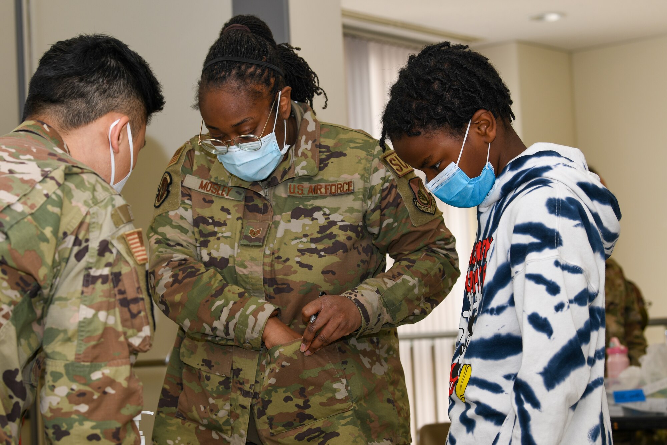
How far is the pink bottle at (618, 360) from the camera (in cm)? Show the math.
Endpoints: (615, 337), (616, 377)
Physical size ≈ 18.6 cm
Size in pixels = sqrt((616 - 615)^2 + (377 - 337)^2) = 40 px
Focal length ≈ 610 px
Depth = focal length * physical size / size in pixels = 610 * 18.6 / 40 = 283.6 cm
